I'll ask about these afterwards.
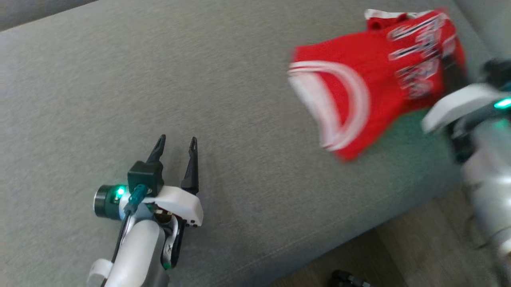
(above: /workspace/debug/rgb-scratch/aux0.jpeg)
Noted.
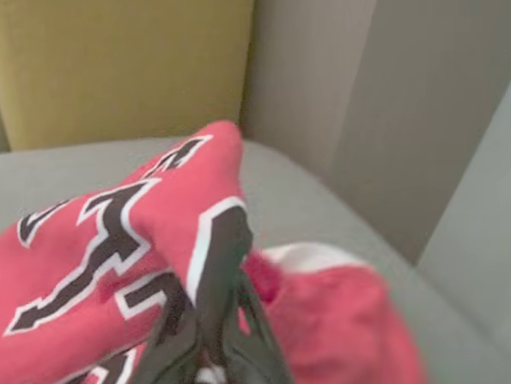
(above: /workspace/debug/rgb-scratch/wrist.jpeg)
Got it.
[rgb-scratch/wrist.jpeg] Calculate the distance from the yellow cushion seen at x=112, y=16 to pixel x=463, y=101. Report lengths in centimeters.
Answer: 40.1 cm
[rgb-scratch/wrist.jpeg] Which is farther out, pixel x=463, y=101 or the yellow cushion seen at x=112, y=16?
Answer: pixel x=463, y=101
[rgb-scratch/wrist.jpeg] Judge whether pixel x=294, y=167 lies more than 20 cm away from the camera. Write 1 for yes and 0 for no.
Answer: 1
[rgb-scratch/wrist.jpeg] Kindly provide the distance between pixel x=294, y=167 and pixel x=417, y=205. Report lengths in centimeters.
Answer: 22.0 cm
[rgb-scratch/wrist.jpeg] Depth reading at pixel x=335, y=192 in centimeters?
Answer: 50.0 cm
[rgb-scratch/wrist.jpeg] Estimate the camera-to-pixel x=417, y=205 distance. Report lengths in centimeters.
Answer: 59.9 cm
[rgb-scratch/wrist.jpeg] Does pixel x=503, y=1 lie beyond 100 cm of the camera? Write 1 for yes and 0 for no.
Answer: 0
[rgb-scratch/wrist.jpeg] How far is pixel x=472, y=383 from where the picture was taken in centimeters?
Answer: 24.1 cm
